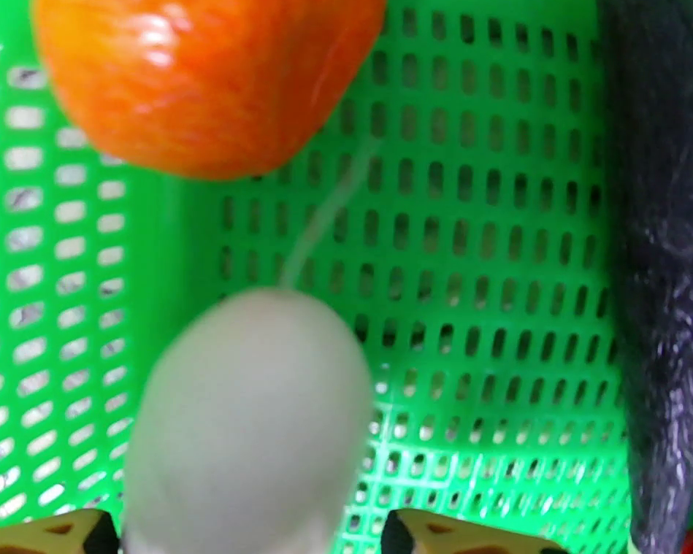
Input: Which is farther away in this picture, the spot at (397, 12) or the spot at (401, 388)? Use a full sentence.
Output: Comparing the spot at (397, 12) with the spot at (401, 388), the object at greater depth is the spot at (401, 388).
Input: The spot at (501, 79) or the spot at (637, 208): which one is nearer the camera? Use a full sentence.
Output: From the camera's viewpoint, the closer of the spot at (501, 79) and the spot at (637, 208) is the spot at (637, 208).
Input: Give the depth of the spot at (567, 212) relative to the camera. Report lengths in cm. Tell me briefly.
Output: The camera depth at the spot at (567, 212) is 10.6 cm.
Input: need distance the spot at (401, 388) to the spot at (353, 214)
Report lengths in cm. Use a full sentence.
Output: The actual distance between the spot at (401, 388) and the spot at (353, 214) is close to 4.4 cm.
Input: Using depth, how far is the spot at (318, 235) from the spot at (501, 79) in cm? Use a full sentence.
Output: In the real scene, the spot at (318, 235) and the spot at (501, 79) are separated by 5.5 cm, point to point.
Input: Camera distance of the spot at (353, 214) in cm? Use a full sentence.
Output: The z-distance from the camera to the spot at (353, 214) is 10.9 cm.
Input: Judging from the image, how far is the spot at (637, 208) from the spot at (567, 212) in cm? Use a full sentence.
Output: The spot at (567, 212) lies at a distance from the spot at (637, 208) of about 2.9 cm.
